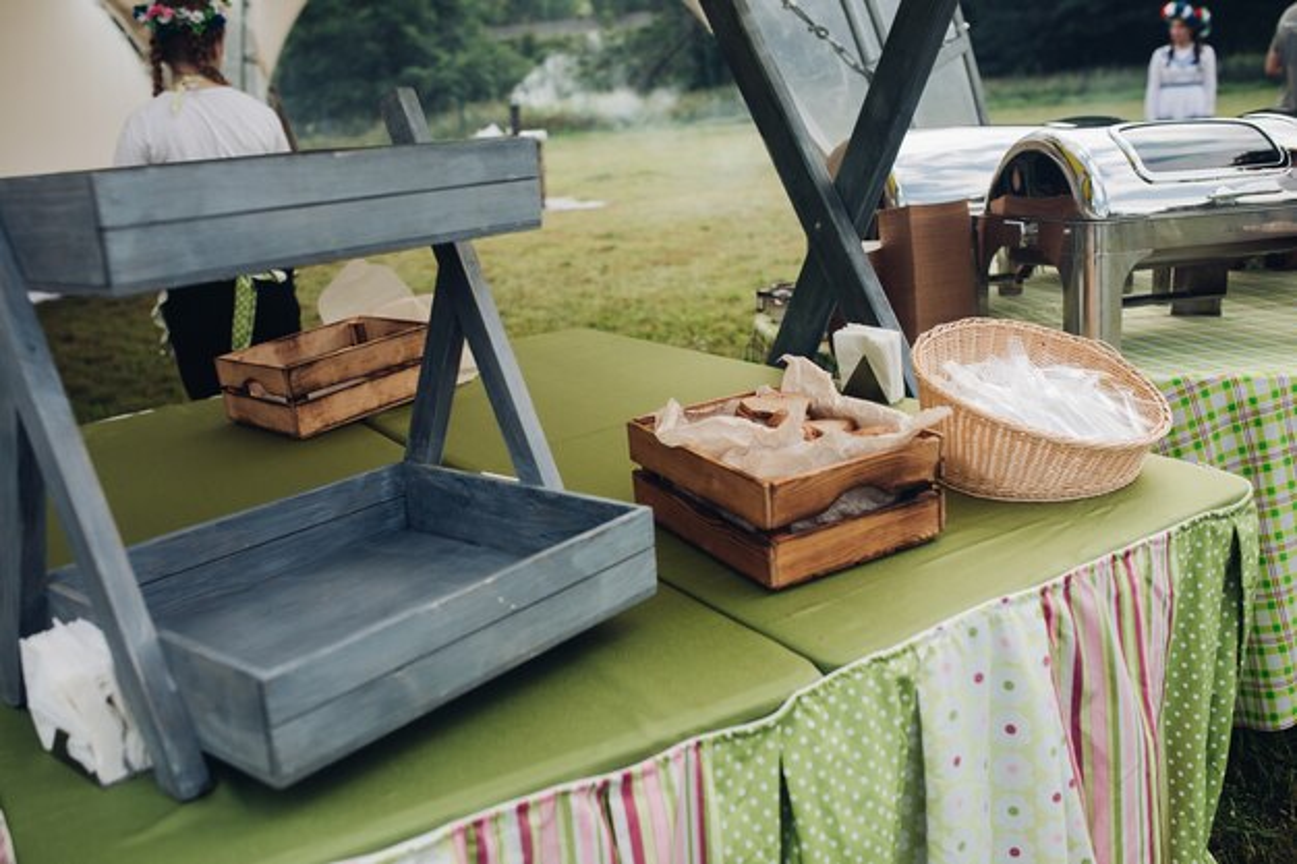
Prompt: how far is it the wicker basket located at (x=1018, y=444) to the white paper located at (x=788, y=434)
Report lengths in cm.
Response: About 30 cm.

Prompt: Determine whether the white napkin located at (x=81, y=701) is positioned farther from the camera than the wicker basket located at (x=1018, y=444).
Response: No.

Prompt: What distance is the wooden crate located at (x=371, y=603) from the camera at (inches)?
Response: About 60 in.

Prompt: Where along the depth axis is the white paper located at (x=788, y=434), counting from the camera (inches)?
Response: About 65 in.

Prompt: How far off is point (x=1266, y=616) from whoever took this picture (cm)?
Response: About 207 cm.

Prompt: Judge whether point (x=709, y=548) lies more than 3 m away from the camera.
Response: No.

